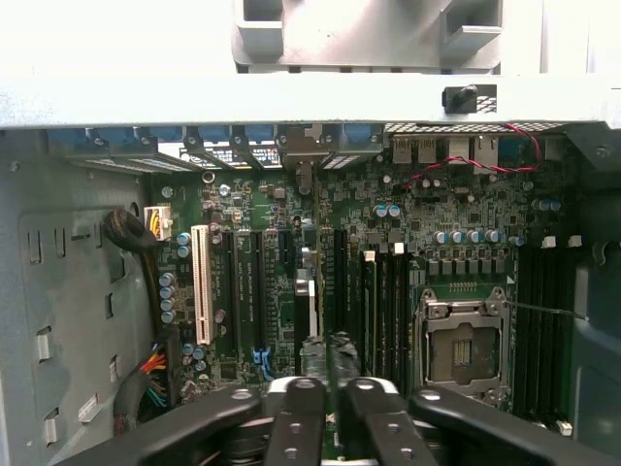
Estimate how far from the lens the CPU socket at (465, 355) is. A rough figure will do.
0.30 m
From where this photo was taken, how far away is the motherboard at (388, 195)? A rough figure will do.
0.29 m
Where along the depth axis is the spot at (223, 369), counting from the camera? A rough figure will do.
0.29 m
Depth estimate for the spot at (140, 314), please. A rough figure will do.
0.27 m
Which one is deeper in the image, the spot at (390, 345) or the spot at (122, 232)?
the spot at (390, 345)
What distance is the spot at (206, 308) from the camera at? A rough figure will do.
0.27 m
Give me the depth of the spot at (523, 300). A rough figure will do.
0.30 m
How far away does the spot at (105, 43) sit from the point where this was shot? A rough figure will do.
0.28 m
